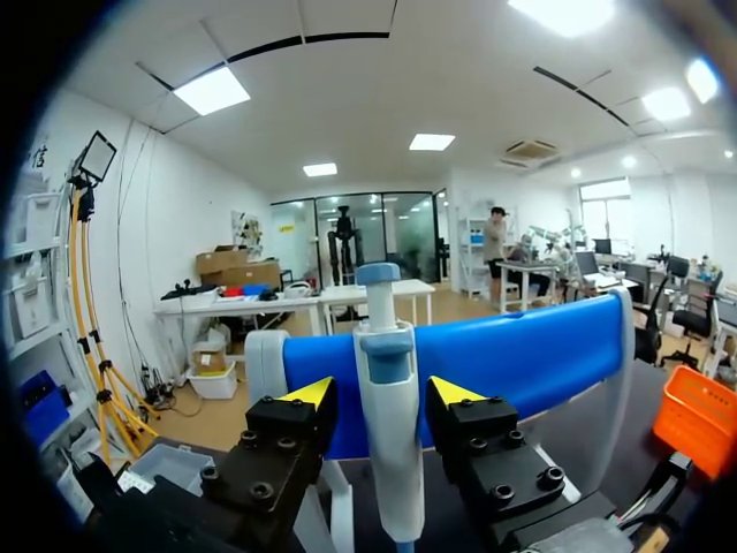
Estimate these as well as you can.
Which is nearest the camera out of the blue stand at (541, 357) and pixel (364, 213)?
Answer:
the blue stand at (541, 357)
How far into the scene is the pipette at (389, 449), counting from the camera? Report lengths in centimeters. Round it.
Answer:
approx. 9 centimeters
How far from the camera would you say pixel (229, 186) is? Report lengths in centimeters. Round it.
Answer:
approx. 325 centimeters
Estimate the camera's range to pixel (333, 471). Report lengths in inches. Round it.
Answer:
approx. 8 inches
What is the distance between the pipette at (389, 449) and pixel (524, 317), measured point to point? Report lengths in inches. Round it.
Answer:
approx. 4 inches
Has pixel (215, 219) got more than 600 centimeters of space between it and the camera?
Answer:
no
